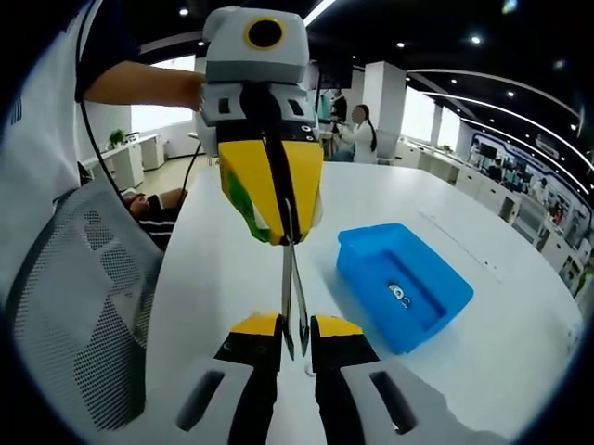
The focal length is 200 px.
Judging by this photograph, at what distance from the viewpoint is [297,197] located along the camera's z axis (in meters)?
0.086

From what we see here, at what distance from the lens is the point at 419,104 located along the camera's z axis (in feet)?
12.533

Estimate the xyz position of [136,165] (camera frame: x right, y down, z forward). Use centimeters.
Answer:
(-269.3, -102.7, 232.7)

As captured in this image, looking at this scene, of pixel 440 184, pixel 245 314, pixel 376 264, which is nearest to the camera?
pixel 245 314

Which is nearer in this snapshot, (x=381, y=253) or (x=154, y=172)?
(x=381, y=253)

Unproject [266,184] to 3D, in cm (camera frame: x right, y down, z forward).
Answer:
(-1.4, -1.8, 8.4)

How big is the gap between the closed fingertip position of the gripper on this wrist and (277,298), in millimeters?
97

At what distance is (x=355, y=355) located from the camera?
0.065m

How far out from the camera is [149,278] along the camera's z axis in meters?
0.219

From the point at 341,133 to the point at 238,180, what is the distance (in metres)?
2.464

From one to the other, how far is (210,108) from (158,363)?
0.223 meters

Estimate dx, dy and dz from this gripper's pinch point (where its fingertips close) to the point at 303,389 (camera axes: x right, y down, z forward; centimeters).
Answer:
(0.0, 8.1, 0.2)

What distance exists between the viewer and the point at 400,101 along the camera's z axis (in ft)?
11.067

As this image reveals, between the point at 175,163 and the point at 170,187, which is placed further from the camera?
the point at 175,163

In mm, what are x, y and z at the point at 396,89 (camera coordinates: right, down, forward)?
(2201, -3081, 3177)

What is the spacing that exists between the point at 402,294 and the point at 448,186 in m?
0.901

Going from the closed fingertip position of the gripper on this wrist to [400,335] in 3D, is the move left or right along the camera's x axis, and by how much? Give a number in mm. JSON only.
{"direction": "right", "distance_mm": 95}

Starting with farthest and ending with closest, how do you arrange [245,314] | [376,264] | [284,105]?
[376,264], [245,314], [284,105]

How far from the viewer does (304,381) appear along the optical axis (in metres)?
0.135

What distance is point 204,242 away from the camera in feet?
0.947

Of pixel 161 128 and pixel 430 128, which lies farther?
pixel 430 128

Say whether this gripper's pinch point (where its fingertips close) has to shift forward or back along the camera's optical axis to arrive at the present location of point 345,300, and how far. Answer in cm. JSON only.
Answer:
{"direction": "forward", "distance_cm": 9.4}

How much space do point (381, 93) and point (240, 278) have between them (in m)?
4.525

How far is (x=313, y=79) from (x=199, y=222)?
200.6cm

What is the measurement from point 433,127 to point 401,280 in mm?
6320

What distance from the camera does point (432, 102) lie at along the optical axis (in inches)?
150.48

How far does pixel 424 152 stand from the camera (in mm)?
2456
